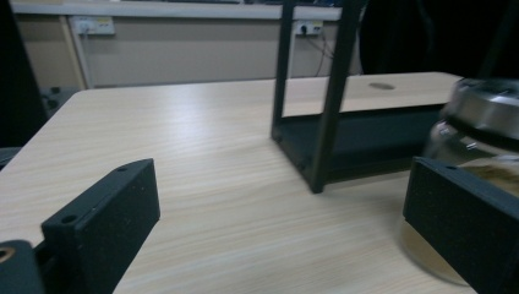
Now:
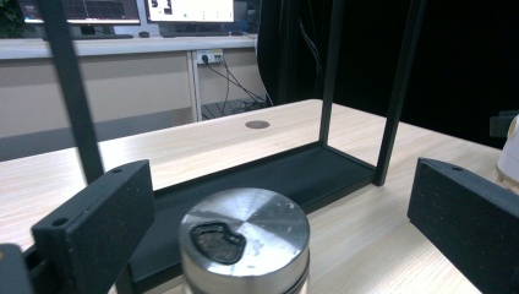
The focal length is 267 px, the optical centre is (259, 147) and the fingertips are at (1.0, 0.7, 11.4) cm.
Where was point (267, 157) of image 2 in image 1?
[410, 107]
